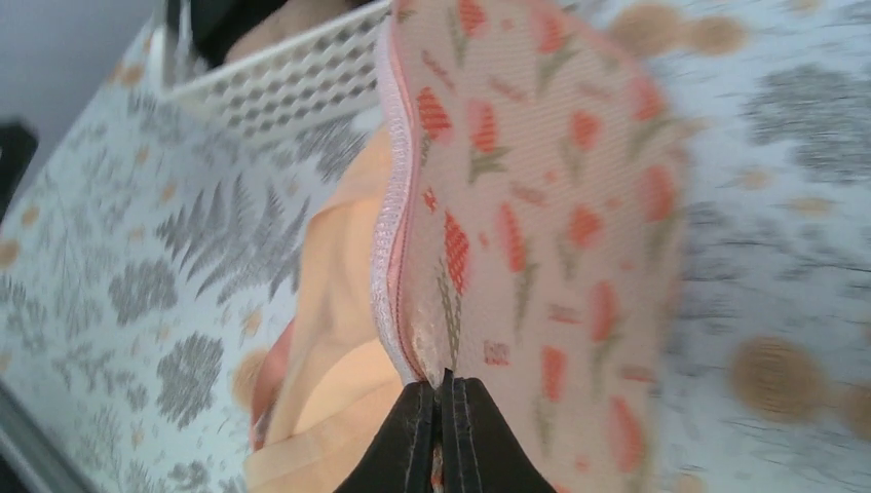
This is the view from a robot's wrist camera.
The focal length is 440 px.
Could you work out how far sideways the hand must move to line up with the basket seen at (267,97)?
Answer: 12.5 centimetres to the left
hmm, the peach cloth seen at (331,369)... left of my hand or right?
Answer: left
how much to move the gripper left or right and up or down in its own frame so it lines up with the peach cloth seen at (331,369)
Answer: 6.1 centimetres to the left; 8.4 centimetres down
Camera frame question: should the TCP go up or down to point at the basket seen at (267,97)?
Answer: up
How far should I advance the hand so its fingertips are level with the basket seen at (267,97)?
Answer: approx. 24.2 centimetres
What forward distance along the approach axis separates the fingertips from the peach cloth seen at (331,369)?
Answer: approx. 10.9 centimetres
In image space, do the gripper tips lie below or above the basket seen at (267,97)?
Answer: below
